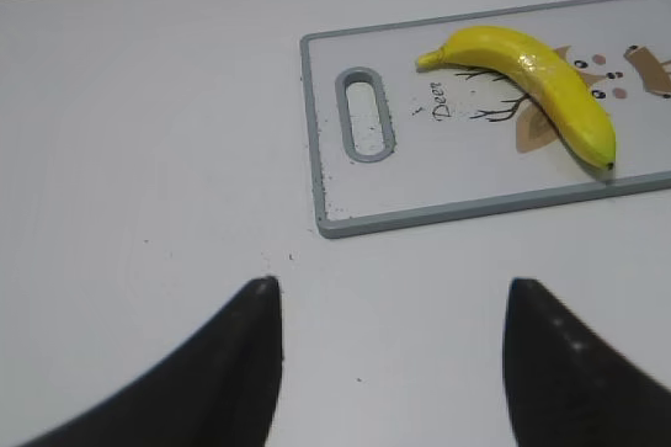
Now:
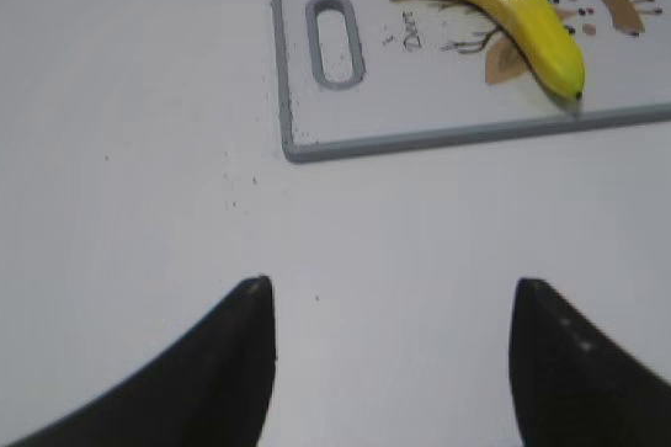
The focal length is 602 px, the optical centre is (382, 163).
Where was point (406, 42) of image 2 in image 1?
[436, 112]
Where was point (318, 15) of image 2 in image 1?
[347, 88]
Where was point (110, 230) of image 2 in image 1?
[150, 313]
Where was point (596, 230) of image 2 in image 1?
[639, 304]
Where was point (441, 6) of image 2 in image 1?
[468, 75]
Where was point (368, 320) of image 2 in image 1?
[407, 405]
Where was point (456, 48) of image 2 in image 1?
[485, 117]
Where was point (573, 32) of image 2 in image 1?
[602, 97]
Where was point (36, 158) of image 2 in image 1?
[80, 241]
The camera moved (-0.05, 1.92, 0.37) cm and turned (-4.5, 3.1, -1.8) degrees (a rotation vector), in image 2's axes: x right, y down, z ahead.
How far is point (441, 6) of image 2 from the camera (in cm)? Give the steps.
Same point in image 1: (468, 75)
Lens distortion: small
Without the rotation = (468, 75) rotated by (4.5, -3.1, 1.8) degrees = (439, 29)
Parallax in y = 29 − 6 = 23 px
Pixels from centre = 29 − 163 = -134 px
Depth = (focal length × move down − pixels from centre × move ahead) / parallax = (602 × 1.92 − (-134) × 0.37) / 23 = (1155.84 − (-49.58)) / 23 = 1205.42 / 23 = 52.4 cm
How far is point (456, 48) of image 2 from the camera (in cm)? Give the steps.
Same point in image 1: (485, 117)
Lens distortion: small
Without the rotation = (485, 117) rotated by (4.5, -3.1, 1.8) degrees = (455, 72)
Parallax in y = 72 − 48 = 24 px
Pixels from centre = 72 − 163 = -91 px
Depth = (focal length × move down − pixels from centre × move ahead) / parallax = (602 × 1.92 − (-91) × 0.37) / 24 = (1155.84 − (-33.67)) / 24 = 1189.51 / 24 = 49.6 cm
